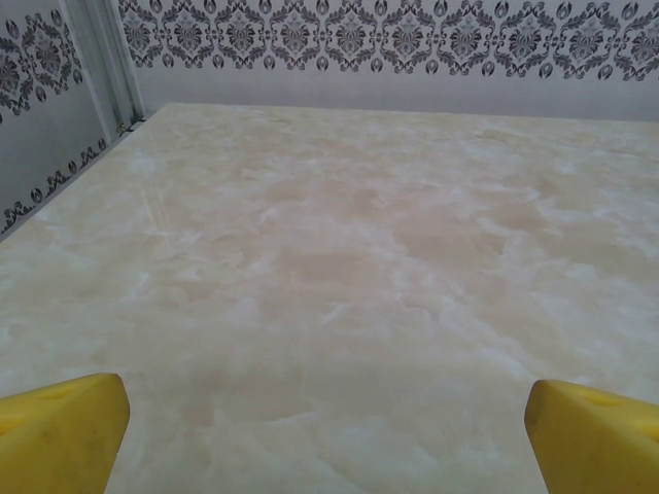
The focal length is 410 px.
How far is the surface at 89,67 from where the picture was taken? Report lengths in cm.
44.5 cm
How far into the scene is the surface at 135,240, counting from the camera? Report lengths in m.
0.271 m
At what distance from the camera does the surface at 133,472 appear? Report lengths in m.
0.155 m
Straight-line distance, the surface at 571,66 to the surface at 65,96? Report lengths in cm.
53.3 cm
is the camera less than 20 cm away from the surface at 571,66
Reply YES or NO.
NO
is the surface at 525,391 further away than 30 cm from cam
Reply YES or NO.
NO
